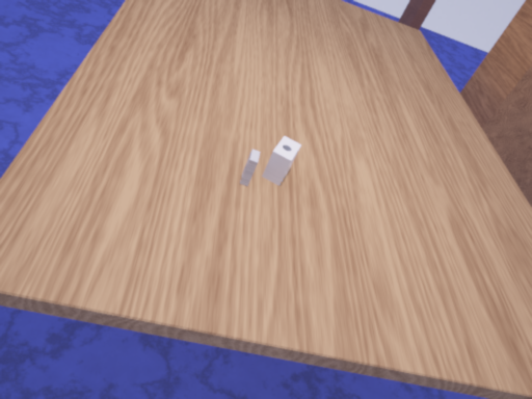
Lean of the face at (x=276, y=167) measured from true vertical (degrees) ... 0 deg
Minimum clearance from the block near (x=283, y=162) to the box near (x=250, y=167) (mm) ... 24 millimeters
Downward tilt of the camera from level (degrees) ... 39 deg
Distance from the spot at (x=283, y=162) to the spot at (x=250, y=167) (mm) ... 64 millimeters
